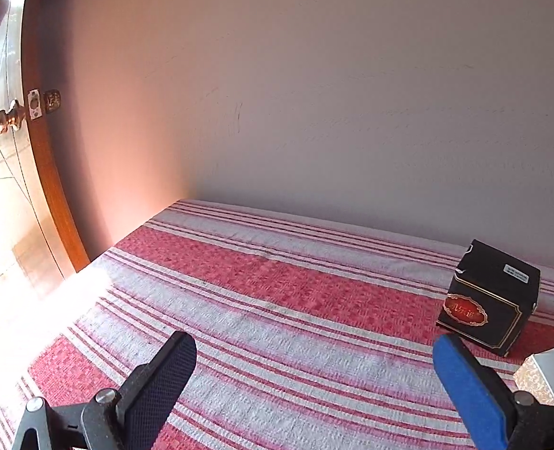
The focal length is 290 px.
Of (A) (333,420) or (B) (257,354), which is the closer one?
(A) (333,420)

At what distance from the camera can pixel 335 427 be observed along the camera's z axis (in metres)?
0.130

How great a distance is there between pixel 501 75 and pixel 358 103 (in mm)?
150

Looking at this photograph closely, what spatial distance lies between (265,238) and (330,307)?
0.119 meters

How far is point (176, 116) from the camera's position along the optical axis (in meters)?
0.377

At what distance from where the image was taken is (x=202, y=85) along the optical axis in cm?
33.8

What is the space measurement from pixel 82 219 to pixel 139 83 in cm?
45.6

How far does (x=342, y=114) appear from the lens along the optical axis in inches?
11.11

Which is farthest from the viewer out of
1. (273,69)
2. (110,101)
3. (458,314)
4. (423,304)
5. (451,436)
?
(110,101)

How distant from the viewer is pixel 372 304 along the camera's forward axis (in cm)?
21.2

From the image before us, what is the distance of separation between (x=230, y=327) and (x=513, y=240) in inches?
11.91

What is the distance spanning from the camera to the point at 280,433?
0.131 meters

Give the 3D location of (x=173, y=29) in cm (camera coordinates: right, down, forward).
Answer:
(-14.7, -26.5, 31.4)

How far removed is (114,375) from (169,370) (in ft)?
0.418

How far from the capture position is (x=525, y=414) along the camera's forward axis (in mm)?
43

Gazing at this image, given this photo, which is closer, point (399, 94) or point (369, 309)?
point (369, 309)

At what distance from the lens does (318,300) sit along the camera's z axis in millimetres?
222

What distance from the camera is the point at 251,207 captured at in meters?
0.389

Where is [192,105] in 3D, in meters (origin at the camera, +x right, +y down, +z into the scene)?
(-0.115, -0.160, 0.358)

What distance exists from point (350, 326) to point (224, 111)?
0.935 feet

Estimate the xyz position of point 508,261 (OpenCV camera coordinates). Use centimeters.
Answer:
(15.8, 2.2, 15.5)

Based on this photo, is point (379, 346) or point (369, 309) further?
point (369, 309)

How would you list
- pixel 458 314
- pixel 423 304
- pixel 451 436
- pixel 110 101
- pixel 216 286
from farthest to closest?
1. pixel 110 101
2. pixel 216 286
3. pixel 423 304
4. pixel 458 314
5. pixel 451 436
